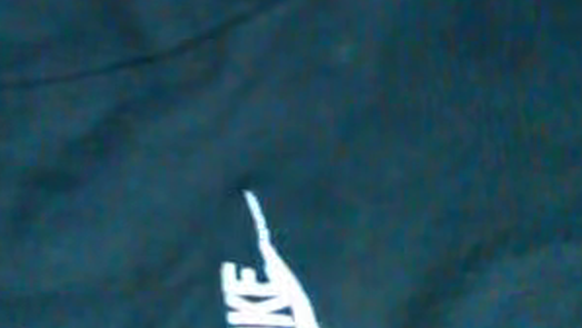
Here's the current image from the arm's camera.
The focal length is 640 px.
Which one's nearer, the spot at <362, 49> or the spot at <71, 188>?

The spot at <71, 188>, I think.

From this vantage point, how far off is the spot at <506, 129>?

It's roughly 7.1 in from the lens.

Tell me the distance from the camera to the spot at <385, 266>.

Around 6.7 in.

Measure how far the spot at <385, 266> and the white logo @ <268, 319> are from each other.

approx 1.4 in

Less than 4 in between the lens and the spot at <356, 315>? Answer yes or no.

no

